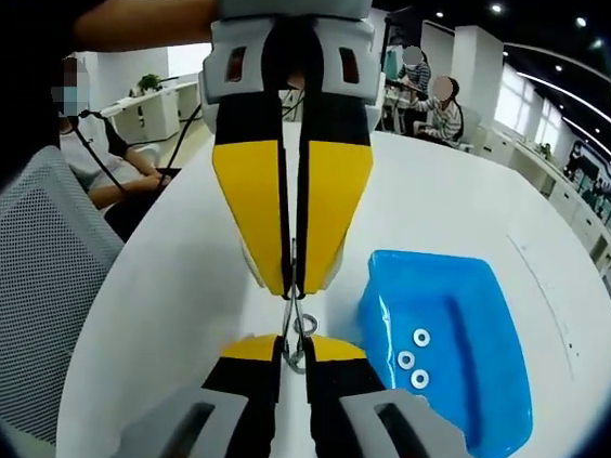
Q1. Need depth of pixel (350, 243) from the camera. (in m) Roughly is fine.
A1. 0.24 m

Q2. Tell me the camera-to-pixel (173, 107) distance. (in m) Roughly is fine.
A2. 2.64 m

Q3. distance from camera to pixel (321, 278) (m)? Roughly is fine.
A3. 0.07 m

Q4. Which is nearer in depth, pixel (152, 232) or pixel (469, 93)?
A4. pixel (152, 232)

